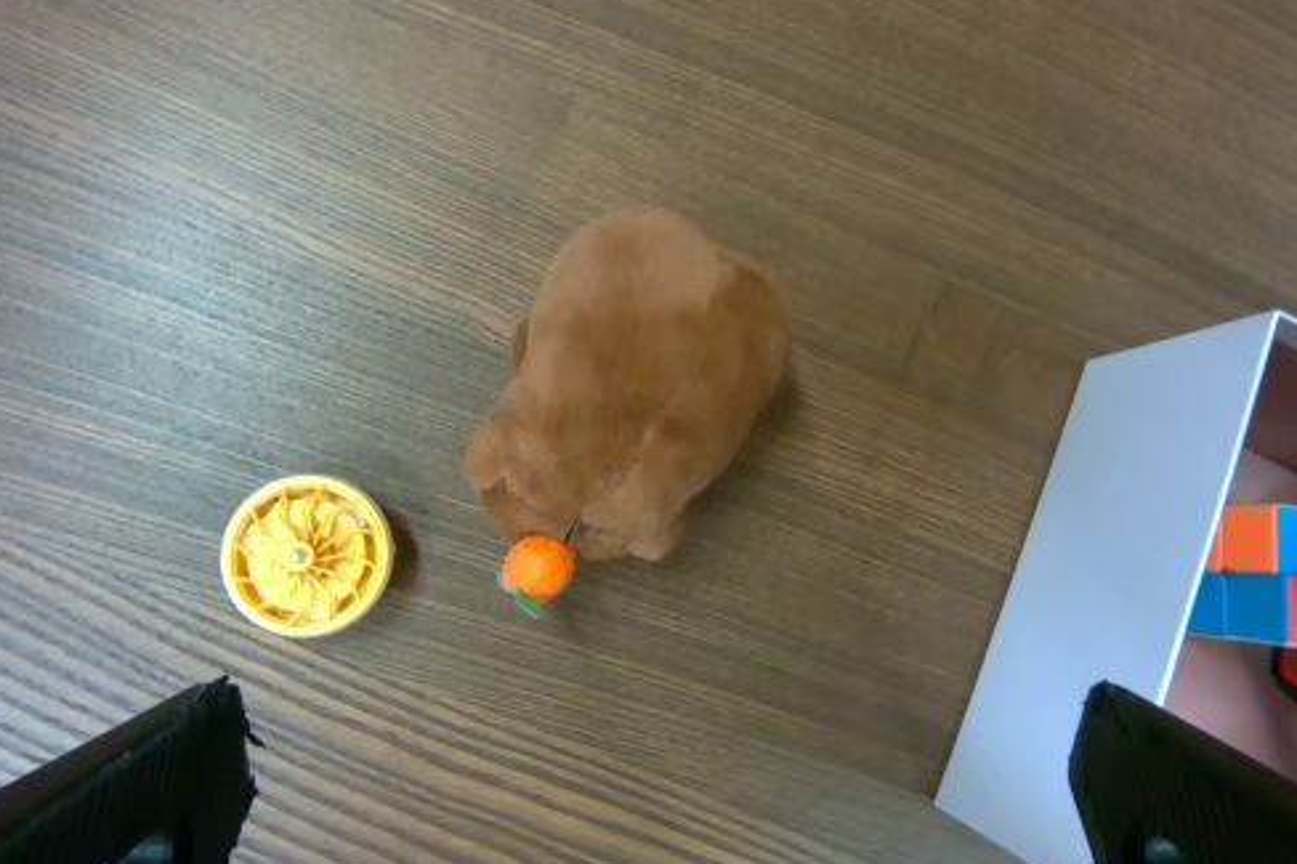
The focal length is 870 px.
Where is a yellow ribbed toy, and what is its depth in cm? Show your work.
Location: (306, 540)
Endpoints: (221, 556), (392, 556)
Span in the image = 392 - 221 = 171 px
Actual span ~ 5.1 cm
Depth = focal length * actual span / span in the image = 870 * 5.1 / 171 = 25.9 cm
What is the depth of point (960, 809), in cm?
30.6
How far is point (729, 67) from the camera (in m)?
0.345
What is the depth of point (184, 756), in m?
0.083
